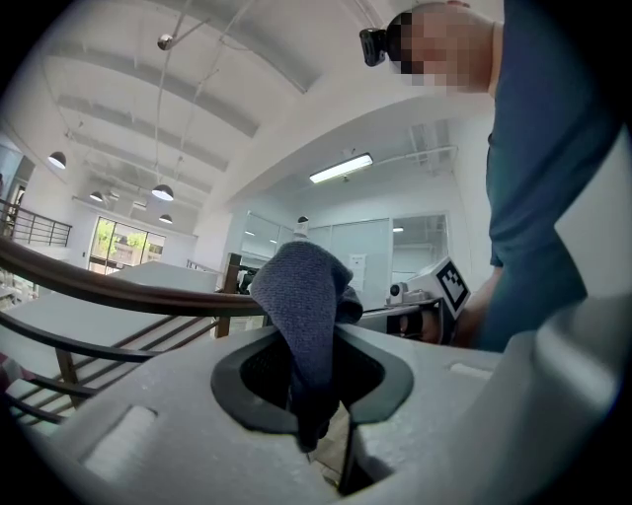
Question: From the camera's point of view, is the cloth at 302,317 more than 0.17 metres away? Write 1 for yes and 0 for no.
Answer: 0

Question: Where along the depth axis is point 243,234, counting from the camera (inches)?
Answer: 115.7 inches

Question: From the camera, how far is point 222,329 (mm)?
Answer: 1580 millimetres

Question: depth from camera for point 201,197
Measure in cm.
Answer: 440.4 centimetres

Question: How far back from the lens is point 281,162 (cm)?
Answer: 133.6 centimetres

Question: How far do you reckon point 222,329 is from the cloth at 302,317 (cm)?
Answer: 212.0 centimetres

